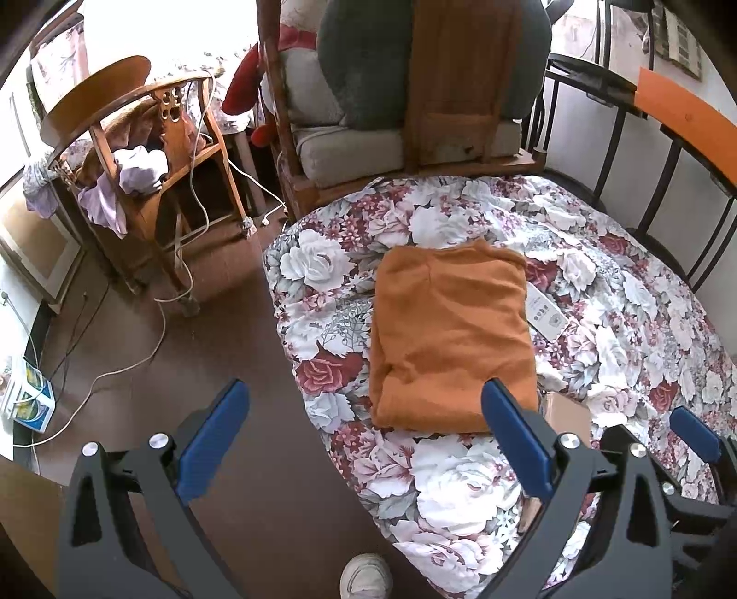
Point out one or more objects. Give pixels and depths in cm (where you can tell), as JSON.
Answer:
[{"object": "orange garment", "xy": [452, 337], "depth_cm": 24.3}, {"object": "shoe", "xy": [366, 576]}, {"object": "floral bedspread", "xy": [613, 295]}, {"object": "cushioned armchair", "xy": [406, 106], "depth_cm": 32.4}, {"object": "white remote", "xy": [544, 318], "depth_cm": 28.9}, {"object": "metal rail", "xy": [661, 186]}]

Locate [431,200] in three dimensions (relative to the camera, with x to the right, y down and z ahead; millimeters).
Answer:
(87, -131, 339)

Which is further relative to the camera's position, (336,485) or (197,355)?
(197,355)

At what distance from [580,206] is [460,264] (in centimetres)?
37.6

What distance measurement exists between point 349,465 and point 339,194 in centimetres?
34.0

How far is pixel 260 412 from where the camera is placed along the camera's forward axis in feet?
2.046

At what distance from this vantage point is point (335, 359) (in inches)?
11.38

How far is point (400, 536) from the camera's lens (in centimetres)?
18.5

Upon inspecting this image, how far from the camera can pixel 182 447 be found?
0.207 feet

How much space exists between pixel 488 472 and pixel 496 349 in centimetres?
11.1

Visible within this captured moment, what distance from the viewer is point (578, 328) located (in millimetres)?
278

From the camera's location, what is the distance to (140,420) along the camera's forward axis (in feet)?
1.911

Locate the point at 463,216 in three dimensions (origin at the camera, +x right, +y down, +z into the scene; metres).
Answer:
(0.127, -0.111, 0.336)

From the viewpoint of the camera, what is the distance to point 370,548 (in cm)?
43.1

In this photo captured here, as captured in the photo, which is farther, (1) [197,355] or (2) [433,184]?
(1) [197,355]

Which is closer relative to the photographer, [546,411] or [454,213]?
[546,411]

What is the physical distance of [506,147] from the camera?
44.0 cm

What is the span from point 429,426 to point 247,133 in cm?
106.4
